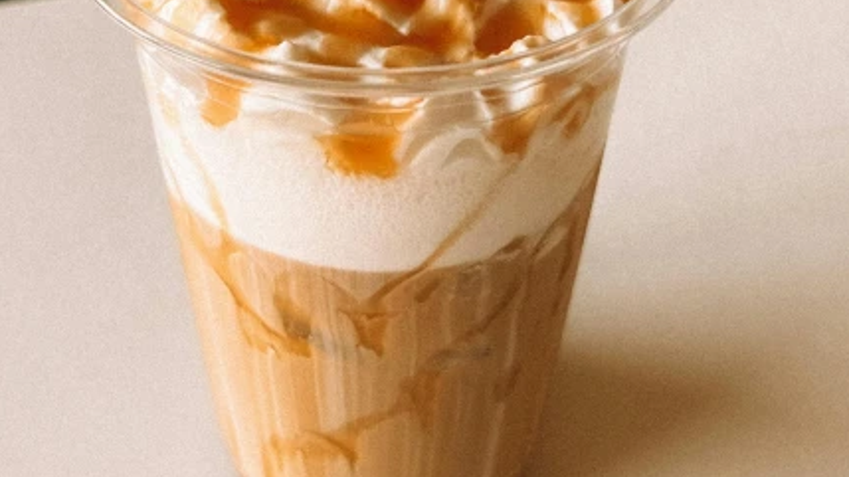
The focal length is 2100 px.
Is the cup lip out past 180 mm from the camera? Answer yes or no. yes
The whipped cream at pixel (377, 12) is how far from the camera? Its depth is about 332 mm.
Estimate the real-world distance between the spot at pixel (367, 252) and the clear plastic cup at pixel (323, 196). Looks like 12 mm.
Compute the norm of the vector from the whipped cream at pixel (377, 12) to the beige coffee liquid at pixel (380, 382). Straight line: 61 mm.
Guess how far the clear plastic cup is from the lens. 318 mm, roughly.
